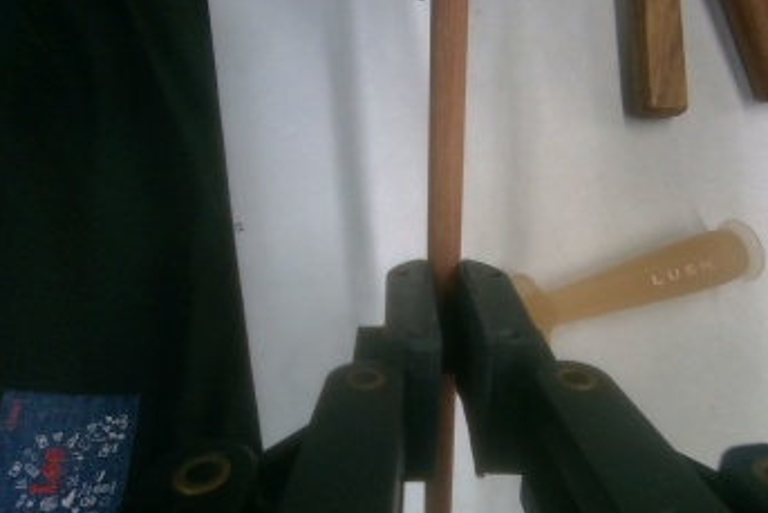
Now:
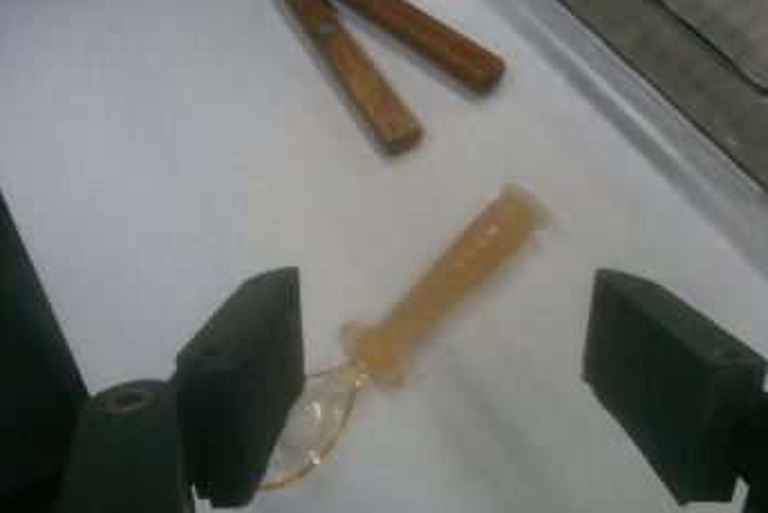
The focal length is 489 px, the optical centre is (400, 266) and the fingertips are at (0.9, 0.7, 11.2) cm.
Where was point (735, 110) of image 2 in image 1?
out of view
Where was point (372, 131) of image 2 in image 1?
[637, 80]
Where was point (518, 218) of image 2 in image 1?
[731, 260]
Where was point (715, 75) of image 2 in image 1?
out of view
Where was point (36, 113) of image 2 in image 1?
out of view
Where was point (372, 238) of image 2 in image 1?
[575, 194]
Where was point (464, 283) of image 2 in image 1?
[649, 296]
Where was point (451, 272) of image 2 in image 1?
[643, 281]
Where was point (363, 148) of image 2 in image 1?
[612, 89]
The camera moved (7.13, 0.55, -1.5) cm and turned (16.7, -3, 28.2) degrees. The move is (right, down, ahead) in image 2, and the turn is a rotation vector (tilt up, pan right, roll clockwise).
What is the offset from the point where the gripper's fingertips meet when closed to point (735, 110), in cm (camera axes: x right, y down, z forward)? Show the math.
In image 1: out of view, so can't triangulate
Depth ≈ 16.8 cm
Right of the camera ≈ 11.7 cm
Down from the camera ≈ -5.4 cm
Offset = (right, down, depth) - fingertips = (11.7, -5.4, 16.8) - (0.9, 0.7, 11.2) = (10.8, -6.1, 5.6) cm
Between the fingers? no
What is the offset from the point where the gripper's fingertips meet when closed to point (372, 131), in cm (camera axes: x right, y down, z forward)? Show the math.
In image 1: (637, 80)
Lens distortion: small
With the camera's turn undone = (637, 80) rotated by (-16.7, 3, -28.2) degrees = (569, 136)
Disparity in x = 569 - 372 = 197 px
Pixels from centre = 569 - 400 = 169 px
Depth = (focal length × move right - pixels from centre × move ahead) / disparity = (489 × 7.13 - 169 × (-1.5)) / 197 = (3486.57 - (-253.5)) / 197 = 3740.07 / 197 = 19.0 cm
Right of the camera = (x - centre x) × depth / focal length = (372 - 400) × 19.0 / 489 = -1.1 cm
Down from the camera = (y - centre y) × depth / focal length = (131 - 266) × 19.0 / 489 = -5.2 cm
Offset = (right, down, depth) - fingertips = (-1.1, -5.2, 19.0) - (0.9, 0.7, 11.2) = (-2.0, -5.9, 7.8) cm
Between the fingers? no
